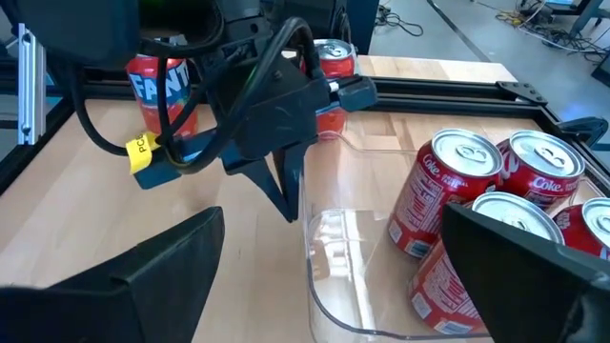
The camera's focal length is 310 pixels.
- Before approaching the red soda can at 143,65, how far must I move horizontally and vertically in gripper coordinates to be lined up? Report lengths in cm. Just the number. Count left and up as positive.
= [18.3, 4.8]
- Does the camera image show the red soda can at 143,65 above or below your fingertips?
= above
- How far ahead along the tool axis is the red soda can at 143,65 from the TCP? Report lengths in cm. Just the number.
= 25.0
